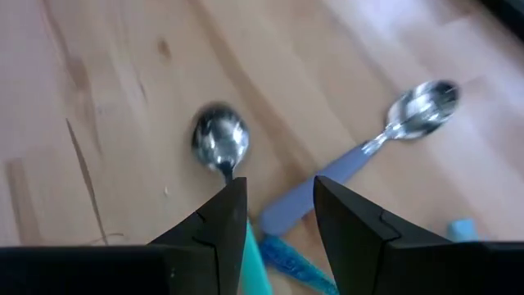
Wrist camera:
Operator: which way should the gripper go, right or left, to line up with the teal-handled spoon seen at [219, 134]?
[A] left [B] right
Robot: [A]
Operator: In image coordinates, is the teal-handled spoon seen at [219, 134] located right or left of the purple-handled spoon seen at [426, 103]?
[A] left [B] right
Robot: [A]
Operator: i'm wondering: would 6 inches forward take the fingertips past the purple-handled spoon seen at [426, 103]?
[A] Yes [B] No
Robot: [A]
